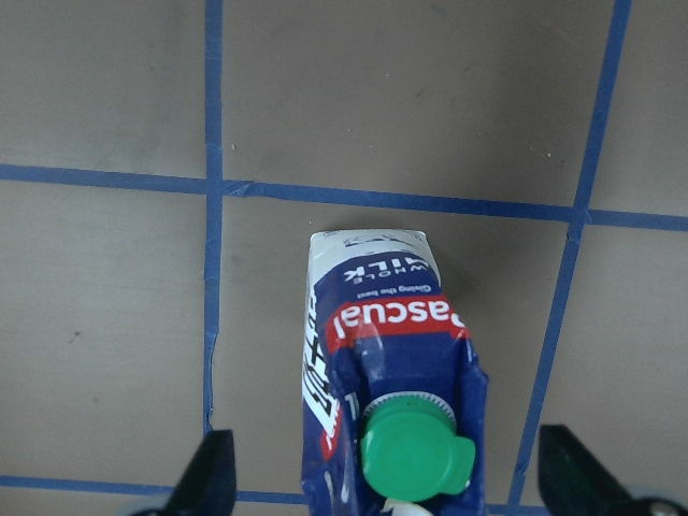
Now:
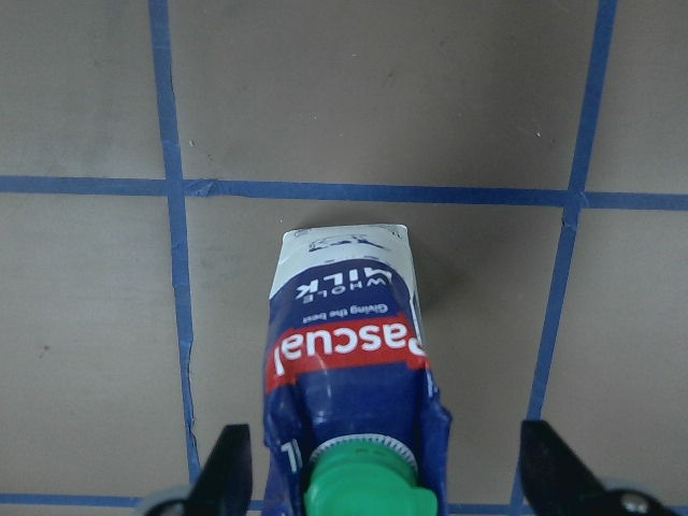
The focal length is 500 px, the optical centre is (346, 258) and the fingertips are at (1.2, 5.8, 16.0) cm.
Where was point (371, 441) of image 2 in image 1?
[419, 397]
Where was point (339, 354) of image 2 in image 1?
[391, 323]
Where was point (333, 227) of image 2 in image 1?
[359, 230]
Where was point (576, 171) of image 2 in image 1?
[581, 190]
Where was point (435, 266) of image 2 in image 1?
[449, 270]
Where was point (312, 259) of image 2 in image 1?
[352, 252]
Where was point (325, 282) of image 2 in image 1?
[370, 268]
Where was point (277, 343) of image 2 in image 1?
[336, 313]
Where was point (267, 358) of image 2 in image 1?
[324, 327]
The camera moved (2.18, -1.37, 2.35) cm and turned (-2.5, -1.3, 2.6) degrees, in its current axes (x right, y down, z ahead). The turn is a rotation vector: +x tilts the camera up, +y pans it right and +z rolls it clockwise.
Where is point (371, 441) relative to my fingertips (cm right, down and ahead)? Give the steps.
In image 1: (419, 397)
Lens distortion: small
Corrected for the turn = (419, 397) rotated by (2.5, 1.3, -2.6) degrees = (435, 371)
Disparity in y = 371 - 441 = -70 px
Pixels from centre = 371 - 258 = 113 px
Depth = (focal length × move down - pixels from centre × move ahead) / disparity = (500 × (-1.37) - 113 × 2.35) / (-70) = (-685 - 265.55) / (-70) = -950.55 / (-70) = 13.6 cm
Right of the camera = (x - centre x) × depth / focal length = (371 - 346) × 13.6 / 500 = 0.7 cm
Down from the camera = (y - centre y) × depth / focal length = (441 - 258) × 13.6 / 500 = 5.0 cm
Offset = (right, down, depth) - fingertips = (0.7, 5.0, 13.6) - (1.2, 5.8, 16.0) = (-0.5, -0.8, -2.4) cm
Is that point where the fingertips would close? maybe
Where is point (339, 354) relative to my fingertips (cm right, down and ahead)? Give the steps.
In image 1: (391, 323)
Lens distortion: small
Corrected for the turn = (391, 323) rotated by (2.5, 1.3, -2.6) degrees = (405, 299)
Disparity in x = 405 - 339 = 66 px
Pixels from centre = 405 - 346 = 59 px
Depth = (focal length × move right - pixels from centre × move ahead) / disparity = (500 × 2.18 - 59 × 2.35) / 66 = (1090 - 138.65) / 66 = 951.35 / 66 = 14.4 cm
Right of the camera = (x - centre x) × depth / focal length = (339 - 346) × 14.4 / 500 = -0.2 cm
Down from the camera = (y - centre y) × depth / focal length = (354 - 258) × 14.4 / 500 = 2.8 cm
Offset = (right, down, depth) - fingertips = (-0.2, 2.8, 14.4) - (1.2, 5.8, 16.0) = (-1.4, -3.0, -1.6) cm
Is that point where the fingertips would close? no
